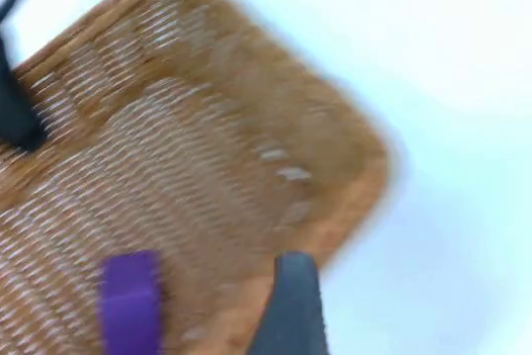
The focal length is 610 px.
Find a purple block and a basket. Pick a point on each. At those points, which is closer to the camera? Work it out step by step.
Purple block: at (131, 324), depth ≈ 40.2 cm
Basket: at (198, 147), depth ≈ 50.2 cm
Comparison: 40.2 < 50.2
Closer: purple block
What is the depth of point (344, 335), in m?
0.43
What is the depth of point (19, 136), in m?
0.34
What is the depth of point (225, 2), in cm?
44.1
